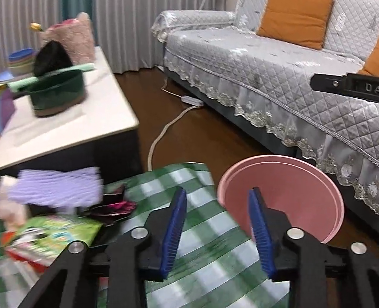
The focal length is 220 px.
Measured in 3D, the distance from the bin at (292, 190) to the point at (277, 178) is 51 millimeters.
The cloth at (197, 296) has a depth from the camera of 217 millimeters.
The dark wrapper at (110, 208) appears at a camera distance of 291 millimeters.
